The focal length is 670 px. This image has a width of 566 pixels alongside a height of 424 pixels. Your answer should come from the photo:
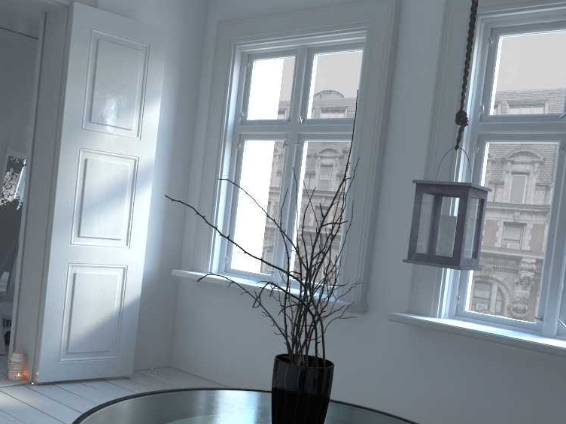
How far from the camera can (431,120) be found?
3.69m

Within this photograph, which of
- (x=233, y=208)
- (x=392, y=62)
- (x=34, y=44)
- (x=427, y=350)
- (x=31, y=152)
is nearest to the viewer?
(x=427, y=350)

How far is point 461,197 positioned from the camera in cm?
248

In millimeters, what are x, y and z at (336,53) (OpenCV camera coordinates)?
(336, -1001, 4294)

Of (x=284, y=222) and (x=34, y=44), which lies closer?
(x=284, y=222)

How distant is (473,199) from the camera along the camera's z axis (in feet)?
8.30

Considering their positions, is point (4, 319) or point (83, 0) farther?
point (4, 319)

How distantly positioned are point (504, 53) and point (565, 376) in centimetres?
168

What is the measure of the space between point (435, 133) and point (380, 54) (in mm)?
605

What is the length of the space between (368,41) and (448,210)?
1783mm

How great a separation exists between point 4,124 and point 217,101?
130 inches

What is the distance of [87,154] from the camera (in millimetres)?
4121

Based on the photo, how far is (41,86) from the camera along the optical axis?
4.18m

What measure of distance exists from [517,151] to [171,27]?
2.50 metres

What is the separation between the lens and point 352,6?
13.4ft

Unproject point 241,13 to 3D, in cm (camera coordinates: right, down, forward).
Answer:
(-29, -139, 473)

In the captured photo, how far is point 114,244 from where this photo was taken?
4.28 metres

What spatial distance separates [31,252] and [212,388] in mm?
2097

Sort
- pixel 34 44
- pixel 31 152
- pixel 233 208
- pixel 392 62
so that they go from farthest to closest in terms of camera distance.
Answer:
pixel 34 44, pixel 233 208, pixel 31 152, pixel 392 62

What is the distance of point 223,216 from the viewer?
471 centimetres

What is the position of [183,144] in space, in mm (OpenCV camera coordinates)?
(-727, -490, 4856)

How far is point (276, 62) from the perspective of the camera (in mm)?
4600

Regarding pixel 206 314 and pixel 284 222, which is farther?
pixel 206 314
